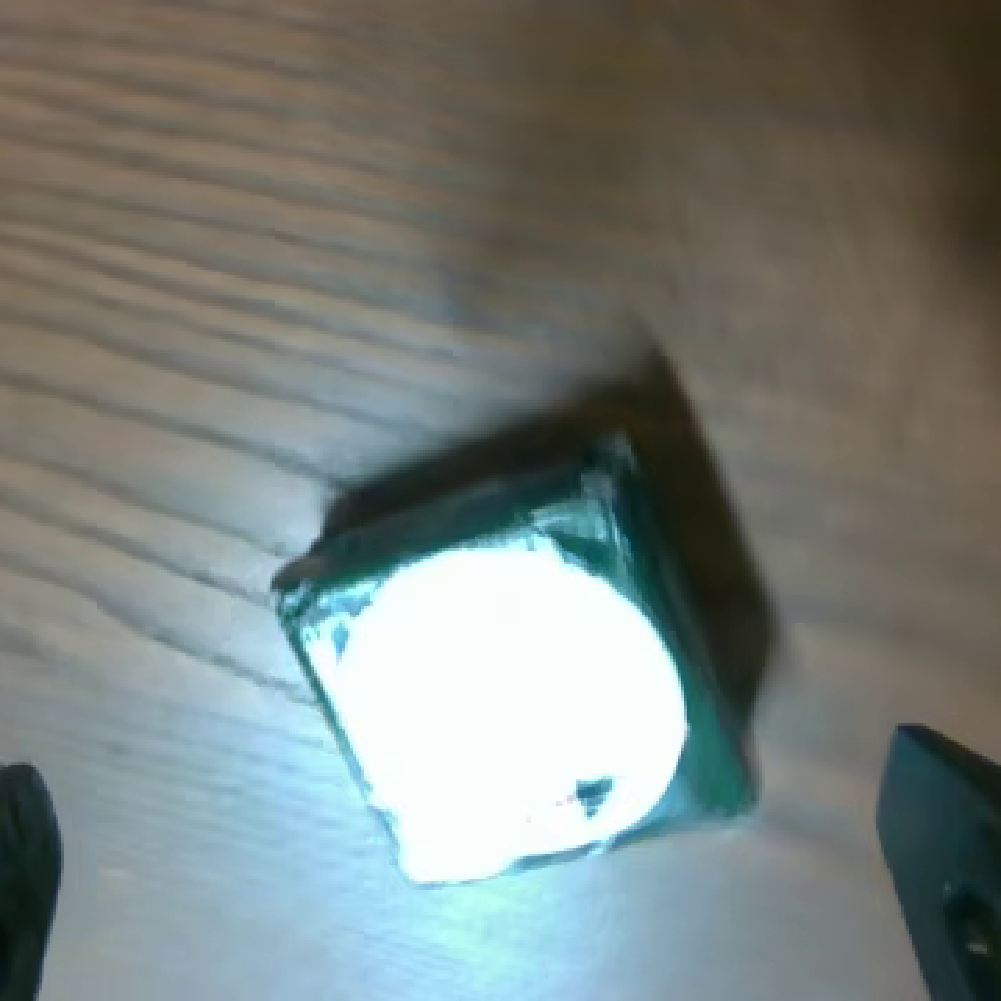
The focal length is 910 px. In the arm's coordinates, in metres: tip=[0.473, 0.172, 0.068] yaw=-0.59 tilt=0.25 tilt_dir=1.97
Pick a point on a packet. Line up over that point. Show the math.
Packet: pixel (510, 668)
Where the gripper would land: (511, 634)
Gap right in the image ≈ 0.000 m
Gap up in the image ≈ -0.006 m
Image right, in the arm's axes = (cos(yaw), sin(yaw)) = (cos(-0.59), sin(-0.59)) = (0.831, -0.556)
Image up, in the arm's axes = (-sin(yaw), cos(yaw)) = (0.556, 0.831)
Move = gap right × image right + gap up × image up = 0.000 × (0.831, -0.556) + (-0.006) × (0.556, 0.831) = (-0.003, -0.005) m
New position = tip + move = (0.473, 0.172) + (-0.003, -0.005) = (0.470, 0.167) m
Length of the move = √((-0.003)² + (-0.005)²) = 0.006 m
Lined up before the move (within 0.02 m)? 0.006 < 0.02, so yes
